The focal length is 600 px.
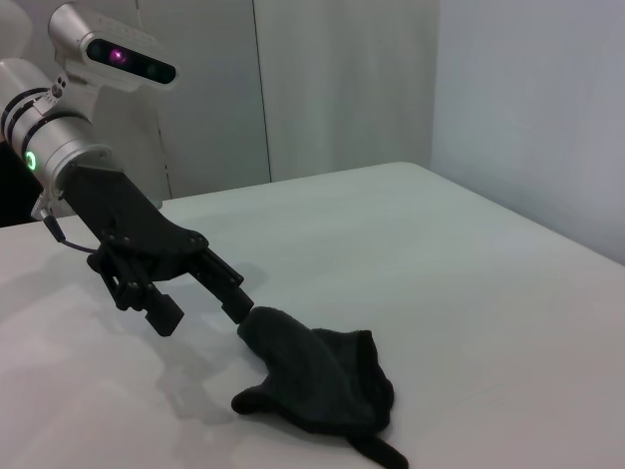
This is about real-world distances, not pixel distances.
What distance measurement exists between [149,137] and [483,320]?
1.664 meters

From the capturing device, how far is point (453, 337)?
477mm

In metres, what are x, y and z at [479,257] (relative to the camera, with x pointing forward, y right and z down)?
(0.604, 0.168, 0.023)

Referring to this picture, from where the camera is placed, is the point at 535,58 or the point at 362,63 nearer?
the point at 535,58

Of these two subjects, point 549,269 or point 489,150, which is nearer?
point 549,269

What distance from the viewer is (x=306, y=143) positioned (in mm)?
1728

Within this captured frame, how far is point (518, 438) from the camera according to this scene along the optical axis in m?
0.374

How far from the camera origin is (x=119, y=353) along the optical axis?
476mm

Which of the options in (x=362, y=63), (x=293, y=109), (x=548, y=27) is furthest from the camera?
(x=293, y=109)

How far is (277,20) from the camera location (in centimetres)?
175.9

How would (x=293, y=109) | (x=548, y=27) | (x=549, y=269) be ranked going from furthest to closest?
(x=293, y=109) → (x=548, y=27) → (x=549, y=269)

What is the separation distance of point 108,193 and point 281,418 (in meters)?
0.195

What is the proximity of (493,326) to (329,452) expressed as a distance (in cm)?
19.3

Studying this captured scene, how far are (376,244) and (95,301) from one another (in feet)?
0.927

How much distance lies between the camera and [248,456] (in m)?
0.368

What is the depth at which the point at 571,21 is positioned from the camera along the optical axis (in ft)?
2.014

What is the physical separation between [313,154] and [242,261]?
3.650ft

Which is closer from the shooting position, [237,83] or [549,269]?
[549,269]

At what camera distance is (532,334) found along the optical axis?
18.82 inches

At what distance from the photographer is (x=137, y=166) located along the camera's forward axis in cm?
200.8

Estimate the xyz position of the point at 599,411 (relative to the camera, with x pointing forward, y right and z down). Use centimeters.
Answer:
(39.5, 18.7, 11.5)

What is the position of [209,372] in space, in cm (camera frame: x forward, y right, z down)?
(44.7, -7.6, 10.2)

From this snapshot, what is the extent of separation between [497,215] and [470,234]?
2.54 inches
